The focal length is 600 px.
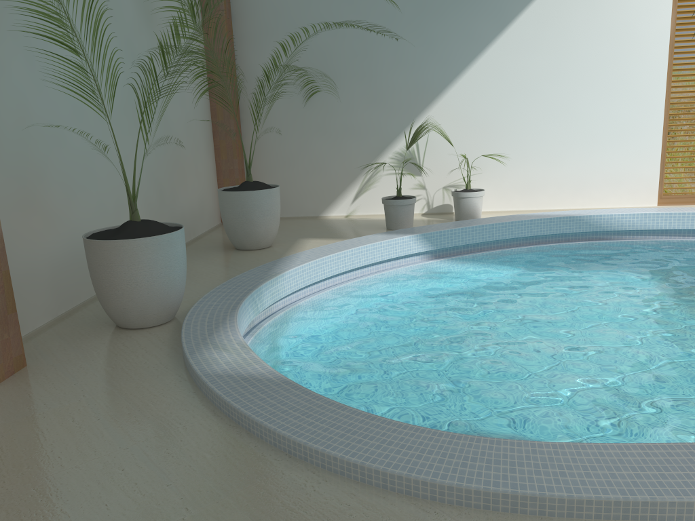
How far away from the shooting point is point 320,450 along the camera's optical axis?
7.69 ft

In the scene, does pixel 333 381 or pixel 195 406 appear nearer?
pixel 195 406

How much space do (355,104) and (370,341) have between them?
172 inches

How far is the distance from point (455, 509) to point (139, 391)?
179 centimetres

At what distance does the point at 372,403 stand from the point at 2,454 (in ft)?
6.01

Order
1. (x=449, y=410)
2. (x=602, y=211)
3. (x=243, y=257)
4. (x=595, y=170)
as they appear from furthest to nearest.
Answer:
1. (x=595, y=170)
2. (x=602, y=211)
3. (x=243, y=257)
4. (x=449, y=410)

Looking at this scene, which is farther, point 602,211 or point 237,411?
point 602,211

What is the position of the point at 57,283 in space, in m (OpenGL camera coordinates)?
(-2.10, -0.17, -4.36)

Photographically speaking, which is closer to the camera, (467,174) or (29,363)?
(29,363)

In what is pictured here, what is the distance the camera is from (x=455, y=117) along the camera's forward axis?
25.5ft

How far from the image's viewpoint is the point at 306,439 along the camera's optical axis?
243 cm

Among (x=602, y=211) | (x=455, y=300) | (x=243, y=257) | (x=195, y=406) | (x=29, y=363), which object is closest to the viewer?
(x=195, y=406)

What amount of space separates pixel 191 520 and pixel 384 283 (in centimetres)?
391

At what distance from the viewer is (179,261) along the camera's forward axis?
13.4 feet

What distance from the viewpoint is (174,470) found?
94.3 inches

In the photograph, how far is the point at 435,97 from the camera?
25.4 feet

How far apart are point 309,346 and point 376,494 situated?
7.14ft

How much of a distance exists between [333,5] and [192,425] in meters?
6.30

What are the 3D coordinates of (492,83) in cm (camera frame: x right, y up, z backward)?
(184, 225, -762)

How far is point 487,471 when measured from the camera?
2.15 meters

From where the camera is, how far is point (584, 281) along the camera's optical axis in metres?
5.59

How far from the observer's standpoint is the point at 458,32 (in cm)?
752

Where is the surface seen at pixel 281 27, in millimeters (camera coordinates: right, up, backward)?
(-849, 2992, -7725)
